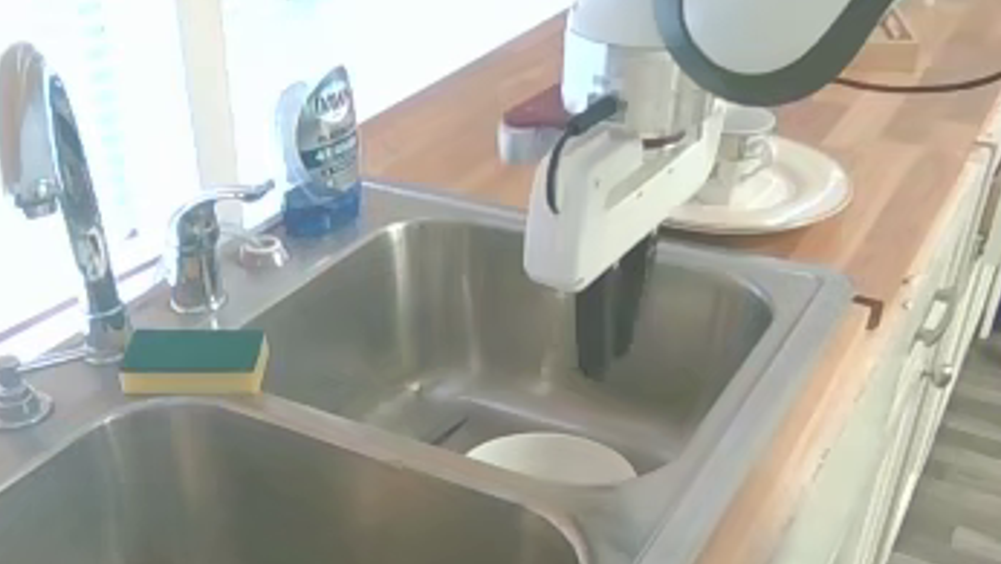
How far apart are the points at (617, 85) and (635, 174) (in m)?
0.060
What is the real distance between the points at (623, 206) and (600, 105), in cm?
6.2
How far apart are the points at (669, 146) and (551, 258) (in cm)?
10.2
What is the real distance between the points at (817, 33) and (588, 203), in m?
0.159
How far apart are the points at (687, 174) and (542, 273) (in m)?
0.155
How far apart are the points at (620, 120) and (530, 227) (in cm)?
7.8
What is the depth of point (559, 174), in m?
0.613
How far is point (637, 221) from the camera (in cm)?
68.9
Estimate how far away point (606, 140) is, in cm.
63.6
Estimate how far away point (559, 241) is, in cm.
63.2
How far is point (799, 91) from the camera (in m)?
0.520
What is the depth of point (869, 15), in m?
0.487
